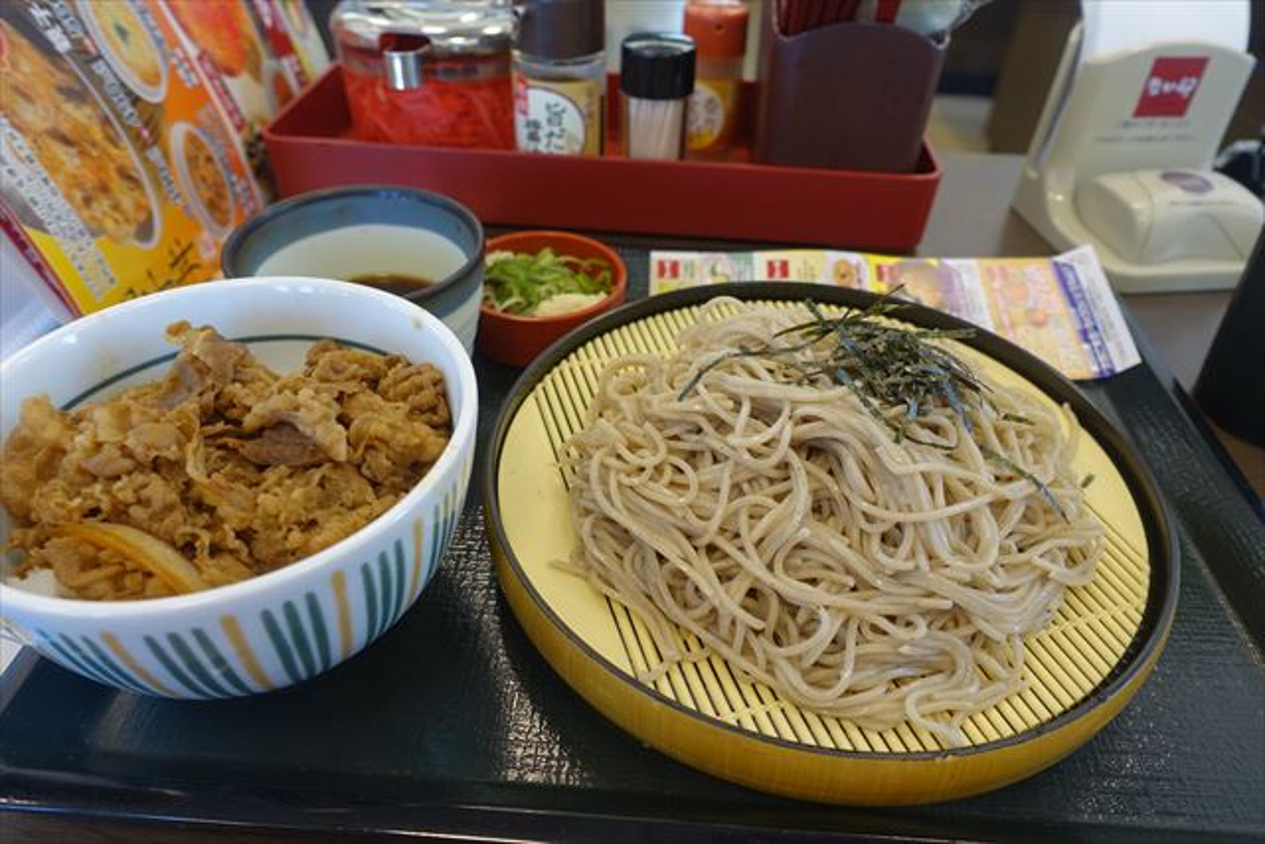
the surface at (78,218) range from camera (inches) = 17.2
the surface at (206,170) depth estimate (inches) = 20.6
range to the red condiment caddy (inches) = 22.2
the surface at (874,12) range from camera (inches) = 20.2
